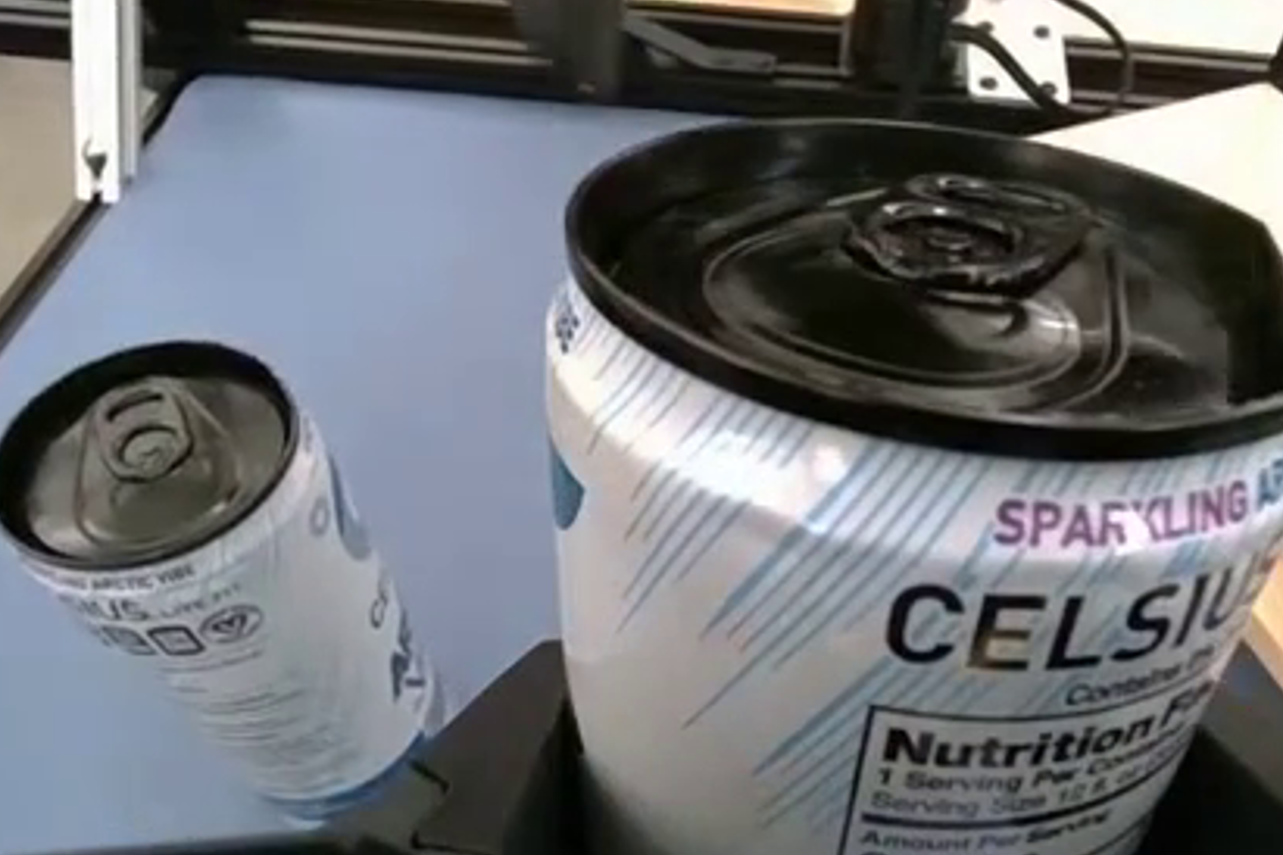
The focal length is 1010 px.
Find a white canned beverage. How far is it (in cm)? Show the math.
Position in the image: (928, 351)
Opposite edges: (563, 600), (1253, 600)
Apparent size = 1253 - 563 = 690 px
Real size ≈ 4.9 cm
Distance from the camera = focal length * real size / apparent size = 1010 * 4.9 / 690 = 7.2 cm
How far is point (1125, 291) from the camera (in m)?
0.076
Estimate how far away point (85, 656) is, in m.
0.322
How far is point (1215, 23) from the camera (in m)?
0.558
